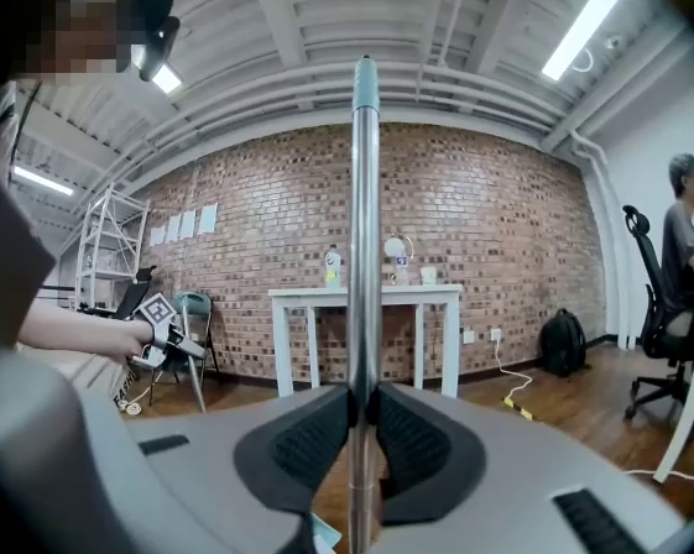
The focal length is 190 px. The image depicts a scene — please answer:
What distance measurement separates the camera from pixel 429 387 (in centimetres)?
118.0

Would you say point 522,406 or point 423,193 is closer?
point 522,406

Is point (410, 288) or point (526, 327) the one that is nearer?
point (410, 288)

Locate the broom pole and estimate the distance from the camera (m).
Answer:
(363, 285), 0.097 m

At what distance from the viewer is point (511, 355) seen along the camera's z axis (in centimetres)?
113.8

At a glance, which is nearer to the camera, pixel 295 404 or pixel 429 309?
pixel 295 404

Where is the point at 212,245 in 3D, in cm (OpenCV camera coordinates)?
(-124.9, -30.1, 154.4)

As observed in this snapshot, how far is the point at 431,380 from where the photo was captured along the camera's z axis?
3.929 feet

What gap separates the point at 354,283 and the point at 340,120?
217.8cm

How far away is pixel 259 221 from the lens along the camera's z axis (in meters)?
1.52

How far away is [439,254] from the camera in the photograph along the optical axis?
132.2cm

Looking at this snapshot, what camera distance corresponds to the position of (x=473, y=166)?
139.7cm

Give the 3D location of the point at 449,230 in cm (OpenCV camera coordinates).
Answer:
(80.9, -38.0, 133.8)

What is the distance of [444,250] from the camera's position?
1321 mm

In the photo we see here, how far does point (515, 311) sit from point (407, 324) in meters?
0.97

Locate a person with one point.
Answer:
(687,259)

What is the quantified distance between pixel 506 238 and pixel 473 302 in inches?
26.72

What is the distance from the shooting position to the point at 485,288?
4.083ft

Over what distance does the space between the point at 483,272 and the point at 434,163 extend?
104.7 cm
